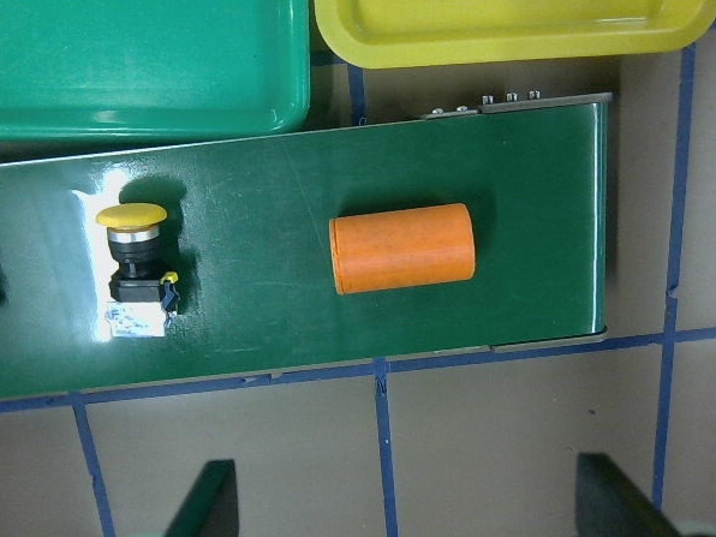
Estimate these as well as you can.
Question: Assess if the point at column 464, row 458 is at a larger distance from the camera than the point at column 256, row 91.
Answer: yes

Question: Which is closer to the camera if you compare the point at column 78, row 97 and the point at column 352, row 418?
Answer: the point at column 78, row 97

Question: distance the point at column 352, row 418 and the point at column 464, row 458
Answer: 4.1 inches

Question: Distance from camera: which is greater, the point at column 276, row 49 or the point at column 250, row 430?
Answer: the point at column 250, row 430

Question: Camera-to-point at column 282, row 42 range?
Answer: 14.3 inches

